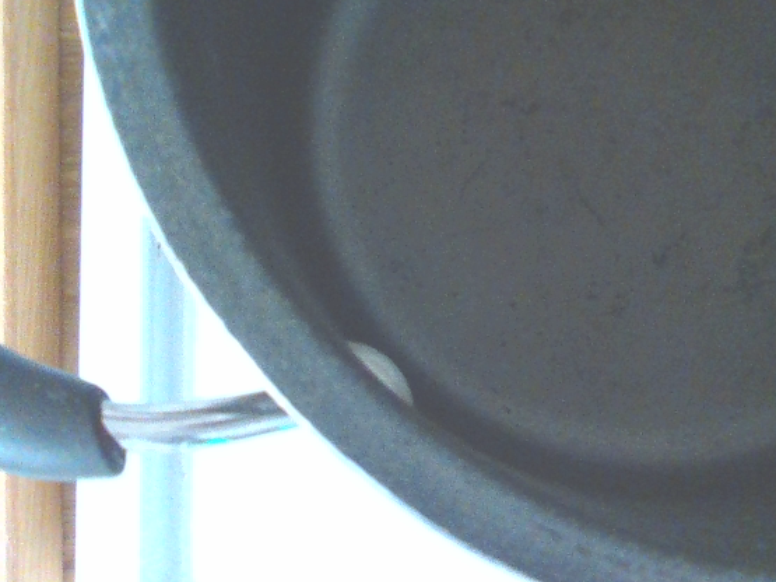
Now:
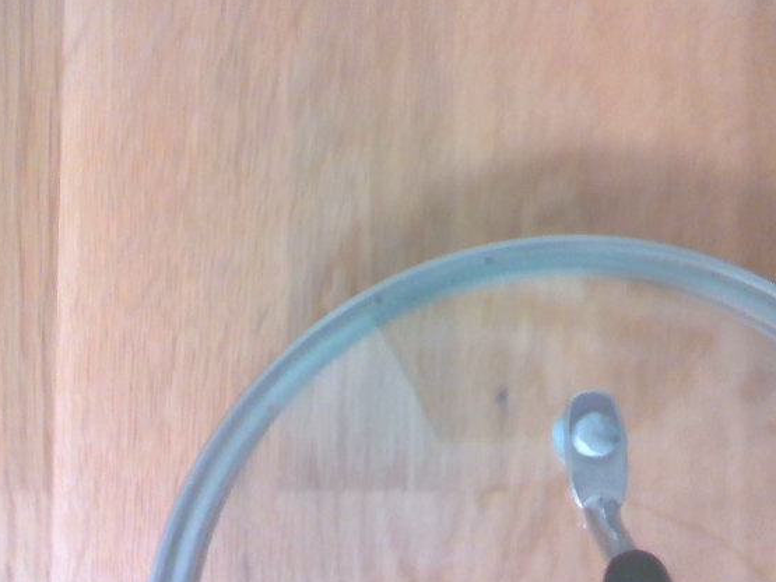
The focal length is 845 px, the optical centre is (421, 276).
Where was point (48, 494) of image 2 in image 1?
out of view
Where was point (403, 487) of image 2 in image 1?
out of view
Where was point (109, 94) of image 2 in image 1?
out of view
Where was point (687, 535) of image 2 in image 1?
out of view
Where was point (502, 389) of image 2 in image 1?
out of view
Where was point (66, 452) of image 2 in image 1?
out of view
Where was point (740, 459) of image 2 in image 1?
out of view
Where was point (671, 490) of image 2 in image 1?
out of view
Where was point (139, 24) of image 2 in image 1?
out of view
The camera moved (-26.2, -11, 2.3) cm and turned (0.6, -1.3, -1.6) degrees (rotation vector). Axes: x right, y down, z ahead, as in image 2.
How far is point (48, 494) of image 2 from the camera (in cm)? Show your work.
Same point in image 1: out of view, so can't triangulate
Depth ≈ 19.0 cm
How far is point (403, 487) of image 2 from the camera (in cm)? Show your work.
Same point in image 1: out of view, so can't triangulate
Depth ≈ 18.7 cm
